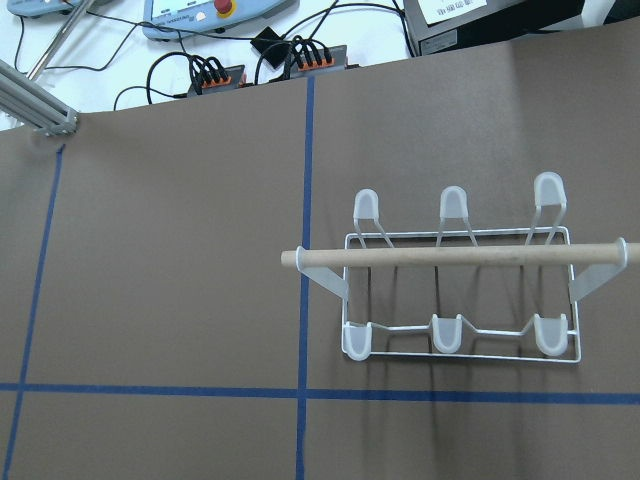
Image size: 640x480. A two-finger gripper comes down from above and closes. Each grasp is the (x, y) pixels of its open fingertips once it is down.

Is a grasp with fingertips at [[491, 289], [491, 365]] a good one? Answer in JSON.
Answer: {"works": false, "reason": "misses"}

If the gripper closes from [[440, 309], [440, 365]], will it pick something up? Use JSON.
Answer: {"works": true}

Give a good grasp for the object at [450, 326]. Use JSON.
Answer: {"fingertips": [[420, 337], [477, 336]]}

